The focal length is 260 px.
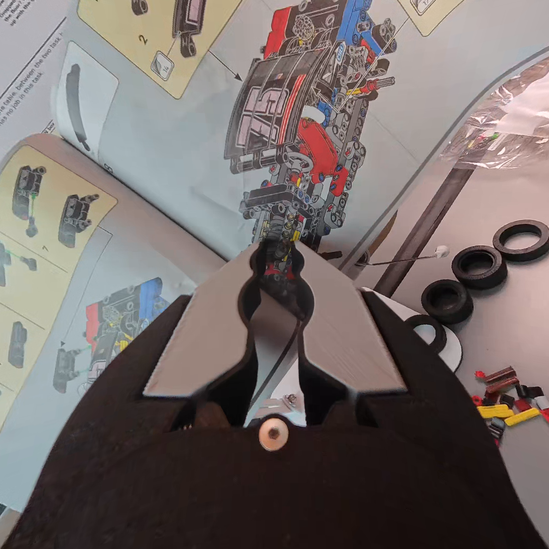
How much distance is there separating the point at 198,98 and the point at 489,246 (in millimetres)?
287

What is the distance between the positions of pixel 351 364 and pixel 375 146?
12.2cm

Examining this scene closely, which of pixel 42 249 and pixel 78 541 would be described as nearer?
pixel 78 541

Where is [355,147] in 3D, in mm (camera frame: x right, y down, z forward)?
(46, -71, 139)

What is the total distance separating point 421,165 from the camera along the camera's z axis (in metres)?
0.138

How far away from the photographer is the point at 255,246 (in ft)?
0.414

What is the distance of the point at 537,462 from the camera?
0.172 meters

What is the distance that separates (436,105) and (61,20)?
9.22 inches

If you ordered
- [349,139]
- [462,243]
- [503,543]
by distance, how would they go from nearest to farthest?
[503,543] < [349,139] < [462,243]

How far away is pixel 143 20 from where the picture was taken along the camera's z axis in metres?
0.132

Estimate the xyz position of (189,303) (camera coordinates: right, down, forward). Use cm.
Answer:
(-2.9, 1.0, 9.2)

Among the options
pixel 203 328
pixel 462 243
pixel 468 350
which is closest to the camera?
pixel 203 328

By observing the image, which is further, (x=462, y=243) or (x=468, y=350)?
(x=462, y=243)

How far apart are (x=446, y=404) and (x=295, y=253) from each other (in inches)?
3.25

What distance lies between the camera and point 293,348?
145 millimetres

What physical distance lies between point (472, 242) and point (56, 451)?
0.364m

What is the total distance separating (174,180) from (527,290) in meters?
0.309

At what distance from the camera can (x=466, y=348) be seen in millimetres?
237

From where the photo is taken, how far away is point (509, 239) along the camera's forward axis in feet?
0.838

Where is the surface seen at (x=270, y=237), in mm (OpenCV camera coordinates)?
(-2, -23, 152)

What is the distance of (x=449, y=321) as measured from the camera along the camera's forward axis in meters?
0.249

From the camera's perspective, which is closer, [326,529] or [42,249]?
[326,529]

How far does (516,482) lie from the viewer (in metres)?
0.175
